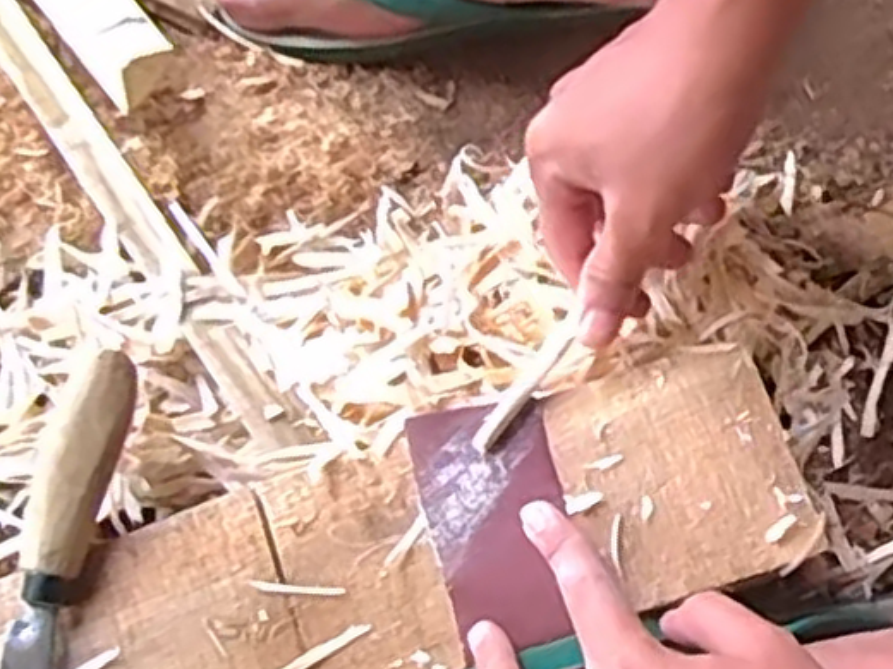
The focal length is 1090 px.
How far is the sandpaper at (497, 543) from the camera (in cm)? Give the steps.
Opposite edges: (468, 406), (522, 650)
True span ≈ 9.8 cm
Span in the image = √((522 − 468)² + (650 − 406)²) = 250 px
Depth = focal length × true span ÷ span in the image = 1090 × 9.8 ÷ 250 = 42.7 cm
